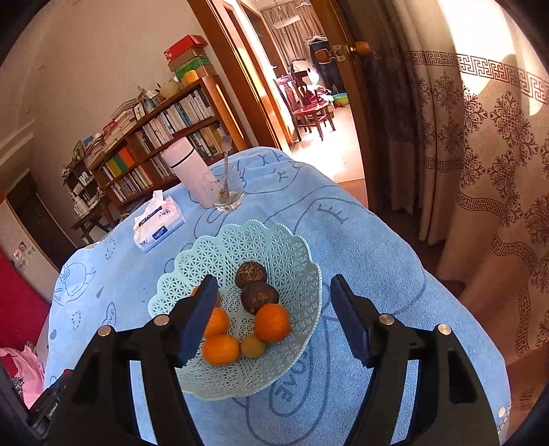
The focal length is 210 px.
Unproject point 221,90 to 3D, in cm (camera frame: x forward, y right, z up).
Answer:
(114.5, -32.6, 87.1)

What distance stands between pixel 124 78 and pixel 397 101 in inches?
72.73

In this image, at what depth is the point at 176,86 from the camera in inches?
40.44

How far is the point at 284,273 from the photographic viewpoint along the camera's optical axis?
0.24 meters

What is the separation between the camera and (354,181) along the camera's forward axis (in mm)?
1667

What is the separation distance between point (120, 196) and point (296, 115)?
2380 millimetres

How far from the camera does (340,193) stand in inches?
11.43

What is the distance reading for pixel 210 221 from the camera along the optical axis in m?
0.41

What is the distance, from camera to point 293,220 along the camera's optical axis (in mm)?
311

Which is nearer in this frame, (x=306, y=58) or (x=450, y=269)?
(x=450, y=269)

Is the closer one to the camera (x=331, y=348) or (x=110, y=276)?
(x=331, y=348)

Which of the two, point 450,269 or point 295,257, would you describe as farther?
point 450,269

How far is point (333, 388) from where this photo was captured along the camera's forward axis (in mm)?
141

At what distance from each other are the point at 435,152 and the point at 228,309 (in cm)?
83.0

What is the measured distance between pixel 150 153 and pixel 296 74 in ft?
7.59

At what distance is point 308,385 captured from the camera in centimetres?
15.3

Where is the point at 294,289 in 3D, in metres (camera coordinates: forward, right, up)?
(0.226, 0.025, -0.071)

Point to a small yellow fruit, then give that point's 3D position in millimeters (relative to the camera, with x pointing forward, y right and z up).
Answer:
(253,345), at (185, -19, -120)
